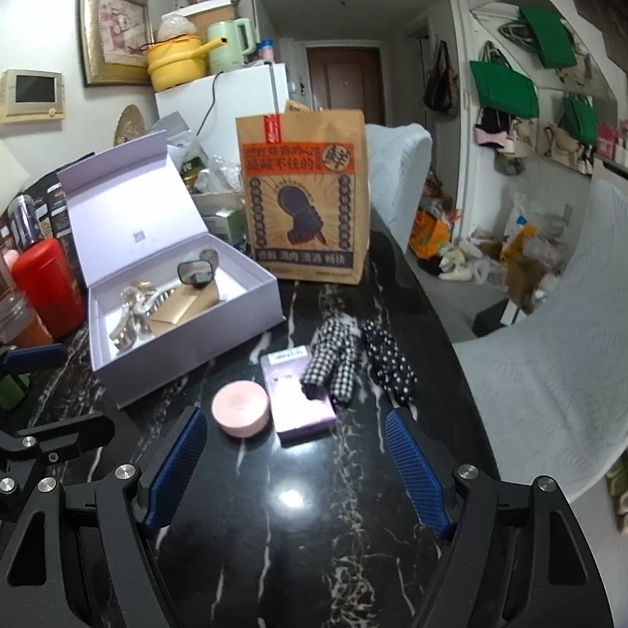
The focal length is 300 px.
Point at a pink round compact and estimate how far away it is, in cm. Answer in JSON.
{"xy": [239, 404], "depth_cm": 24.5}
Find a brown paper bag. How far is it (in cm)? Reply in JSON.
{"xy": [304, 164], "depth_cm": 31.4}
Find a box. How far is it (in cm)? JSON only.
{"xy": [137, 223], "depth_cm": 42.8}
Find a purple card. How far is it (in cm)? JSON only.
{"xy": [298, 417], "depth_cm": 23.6}
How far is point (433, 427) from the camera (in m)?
0.23
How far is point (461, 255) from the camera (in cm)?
171.0
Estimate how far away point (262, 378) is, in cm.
29.5
